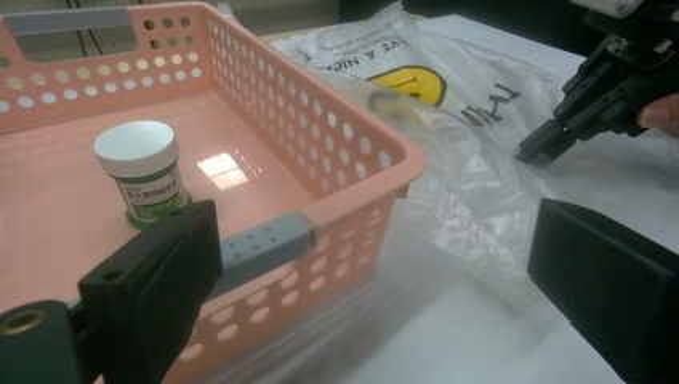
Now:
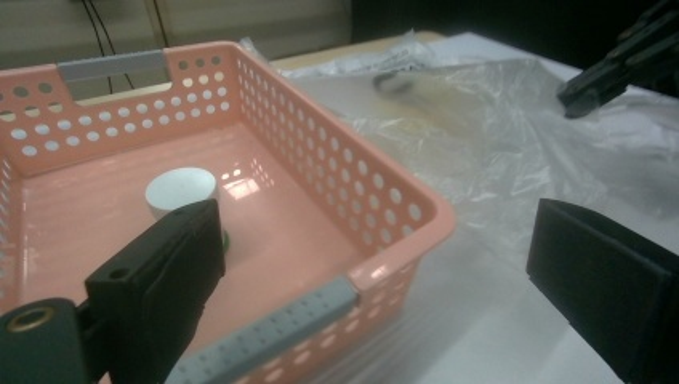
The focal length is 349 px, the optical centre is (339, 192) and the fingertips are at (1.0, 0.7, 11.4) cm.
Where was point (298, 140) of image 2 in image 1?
[269, 100]
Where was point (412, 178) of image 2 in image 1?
[382, 124]
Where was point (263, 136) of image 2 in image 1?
[235, 103]
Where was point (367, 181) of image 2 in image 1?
[337, 134]
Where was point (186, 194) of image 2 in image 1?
[142, 146]
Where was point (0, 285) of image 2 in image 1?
out of view
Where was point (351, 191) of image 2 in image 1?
[322, 148]
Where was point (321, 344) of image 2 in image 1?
[281, 301]
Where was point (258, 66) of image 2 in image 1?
[229, 25]
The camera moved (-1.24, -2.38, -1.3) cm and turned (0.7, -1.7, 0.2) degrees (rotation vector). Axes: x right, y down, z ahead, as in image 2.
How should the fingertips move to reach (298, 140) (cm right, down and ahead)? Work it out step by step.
Same point in image 1: (269, 100)
Lens distortion: small
Corrected for the turn = (269, 100) rotated by (-0.7, 1.7, -0.2) degrees = (280, 105)
Disparity in y = 105 - 140 = -35 px
Pixels from centre = 105 - 192 = -87 px
Depth = (focal length · move down - pixels from centre · move ahead) / disparity = (349 · (-2.38) - (-87) · (-1.3)) / (-35) = (-830.62 - 113.1) / (-35) = -943.72 / (-35) = 27.0 cm
Right of the camera = (x - centre x) · depth / focal length = (298 - 339) · 27.0 / 349 = -3.2 cm
Down from the camera = (y - centre y) · depth / focal length = (140 - 192) · 27.0 / 349 = -4.0 cm
Offset = (right, down, depth) - fingertips = (-3.2, -4.0, 27.0) - (1.0, 0.7, 11.4) = (-4.2, -4.7, 15.6) cm
Between the fingers? no
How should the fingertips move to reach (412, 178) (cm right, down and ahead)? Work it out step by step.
Same point in image 1: (382, 124)
Lens distortion: small
Corrected for the turn = (382, 124) rotated by (-0.7, 1.7, -0.2) degrees = (392, 128)
Disparity in y = 128 - 178 = -50 px
Pixels from centre = 128 - 192 = -64 px
Depth = (focal length · move down - pixels from centre · move ahead) / disparity = (349 · (-2.38) - (-64) · (-1.3)) / (-50) = (-830.62 - 83.2) / (-50) = -913.82 / (-50) = 18.3 cm
Right of the camera = (x - centre x) · depth / focal length = (412 - 339) · 18.3 / 349 = 3.8 cm
Down from the camera = (y - centre y) · depth / focal length = (178 - 192) · 18.3 / 349 = -0.7 cm
Offset = (right, down, depth) - fingertips = (3.8, -0.7, 18.3) - (1.0, 0.7, 11.4) = (2.8, -1.4, 6.9) cm
Between the fingers? no
